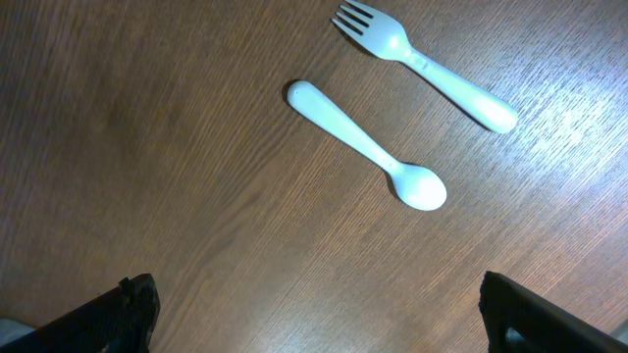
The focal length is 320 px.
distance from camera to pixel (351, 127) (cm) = 24.6
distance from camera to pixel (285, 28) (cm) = 22.7
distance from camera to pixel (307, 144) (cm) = 25.7
